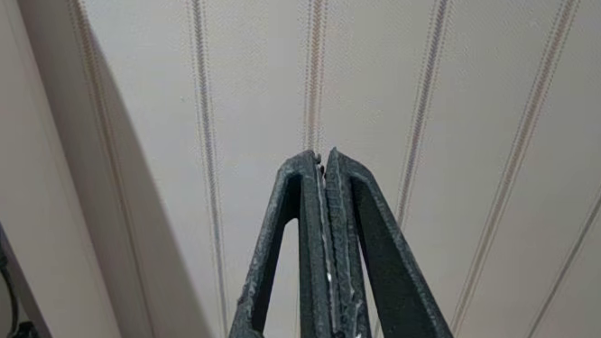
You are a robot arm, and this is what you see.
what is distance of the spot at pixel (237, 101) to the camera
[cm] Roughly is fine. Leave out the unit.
62
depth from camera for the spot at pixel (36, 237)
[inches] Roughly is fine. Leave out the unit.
23
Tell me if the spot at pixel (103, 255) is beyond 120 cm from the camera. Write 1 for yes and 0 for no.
0
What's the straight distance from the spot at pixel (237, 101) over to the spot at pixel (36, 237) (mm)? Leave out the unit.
253
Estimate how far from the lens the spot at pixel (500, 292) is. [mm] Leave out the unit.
773
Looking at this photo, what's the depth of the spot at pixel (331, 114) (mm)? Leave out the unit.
625
